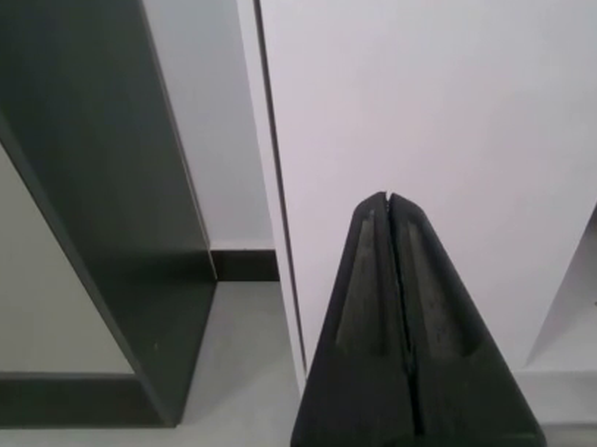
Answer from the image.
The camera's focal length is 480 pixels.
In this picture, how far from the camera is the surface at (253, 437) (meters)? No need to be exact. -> approximately 0.64 m
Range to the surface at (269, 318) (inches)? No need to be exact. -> approximately 30 in
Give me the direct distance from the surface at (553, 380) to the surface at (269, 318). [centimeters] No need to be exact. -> approximately 42 cm
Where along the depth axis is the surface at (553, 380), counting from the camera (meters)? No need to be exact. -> approximately 0.62 m
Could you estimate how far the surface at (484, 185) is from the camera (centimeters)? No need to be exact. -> approximately 34 cm
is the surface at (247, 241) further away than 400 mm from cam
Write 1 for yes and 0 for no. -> 1
